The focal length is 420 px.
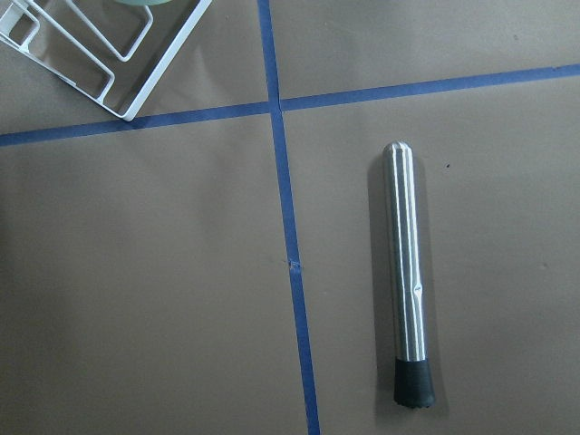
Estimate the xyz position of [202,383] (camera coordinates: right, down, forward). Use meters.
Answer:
(-0.073, 0.137, 0.351)

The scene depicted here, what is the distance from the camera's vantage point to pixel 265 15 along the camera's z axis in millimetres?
351

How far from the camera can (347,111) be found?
1.150 ft

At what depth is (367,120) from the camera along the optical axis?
1.150 feet

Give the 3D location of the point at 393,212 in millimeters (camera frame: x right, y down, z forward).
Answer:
(83, -6, 341)

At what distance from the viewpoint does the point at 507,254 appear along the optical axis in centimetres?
34.9

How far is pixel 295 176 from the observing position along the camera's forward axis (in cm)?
35.1

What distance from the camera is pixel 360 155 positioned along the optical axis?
0.350 metres

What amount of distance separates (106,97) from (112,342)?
0.670 ft

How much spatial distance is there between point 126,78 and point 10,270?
189 mm

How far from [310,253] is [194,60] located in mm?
188

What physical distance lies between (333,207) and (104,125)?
20.4cm

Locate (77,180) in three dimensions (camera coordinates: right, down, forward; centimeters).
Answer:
(-17.8, -3.3, 35.3)

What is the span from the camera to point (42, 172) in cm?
35.3

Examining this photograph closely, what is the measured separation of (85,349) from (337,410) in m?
0.216

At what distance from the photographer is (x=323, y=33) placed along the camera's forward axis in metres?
0.351

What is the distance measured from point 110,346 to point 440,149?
0.321 metres

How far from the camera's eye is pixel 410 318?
1.107 ft
